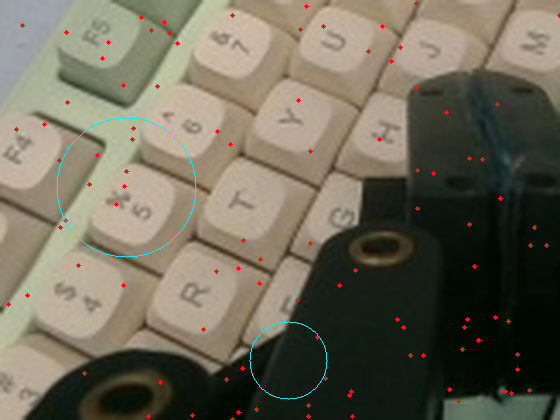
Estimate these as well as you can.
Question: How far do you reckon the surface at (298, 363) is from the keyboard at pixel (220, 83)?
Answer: About 100 mm.

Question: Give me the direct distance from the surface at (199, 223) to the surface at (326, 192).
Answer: The distance is about 25 mm.

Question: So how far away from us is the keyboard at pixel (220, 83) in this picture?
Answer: Around 154 mm.

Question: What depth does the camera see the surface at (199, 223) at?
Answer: The surface at (199, 223) sits about 147 mm away.

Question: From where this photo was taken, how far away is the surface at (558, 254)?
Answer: Roughly 78 mm from the viewpoint.

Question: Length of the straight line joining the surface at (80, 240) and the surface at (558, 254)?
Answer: Looks like 101 mm.

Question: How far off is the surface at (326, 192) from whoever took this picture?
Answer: The camera is 141 mm from the surface at (326, 192).

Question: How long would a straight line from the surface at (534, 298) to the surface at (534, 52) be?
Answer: The distance is about 74 mm.

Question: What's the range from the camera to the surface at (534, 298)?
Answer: It's about 80 mm away.

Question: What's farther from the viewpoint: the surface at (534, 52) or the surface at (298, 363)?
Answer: Looks like the surface at (534, 52).

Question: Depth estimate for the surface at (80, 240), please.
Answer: The camera is 153 mm from the surface at (80, 240).

